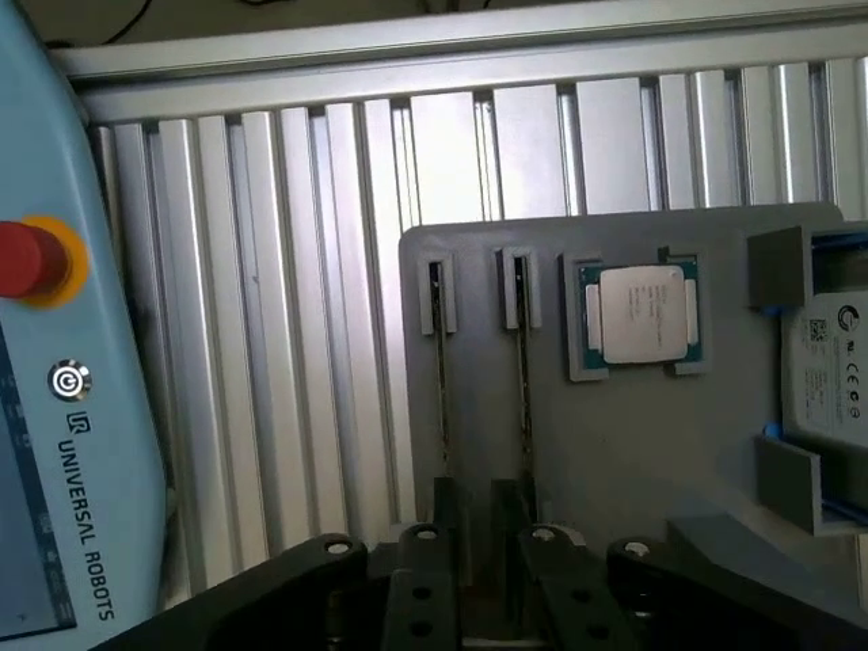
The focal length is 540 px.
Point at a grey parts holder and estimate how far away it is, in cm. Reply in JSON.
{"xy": [643, 446], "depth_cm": 25.0}
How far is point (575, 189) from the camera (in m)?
0.256
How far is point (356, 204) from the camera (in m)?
0.256
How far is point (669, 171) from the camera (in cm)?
25.5
